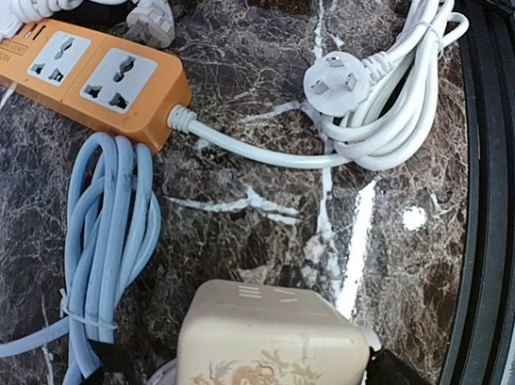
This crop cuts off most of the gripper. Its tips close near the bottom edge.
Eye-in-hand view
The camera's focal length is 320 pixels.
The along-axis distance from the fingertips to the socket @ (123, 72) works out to 106 mm.
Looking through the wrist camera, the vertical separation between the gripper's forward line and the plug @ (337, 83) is 80 mm up.
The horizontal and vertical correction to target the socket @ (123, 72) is 70 mm left and 87 mm up.
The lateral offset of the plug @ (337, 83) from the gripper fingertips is 41 mm right.
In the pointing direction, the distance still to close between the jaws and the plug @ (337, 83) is 99 mm.
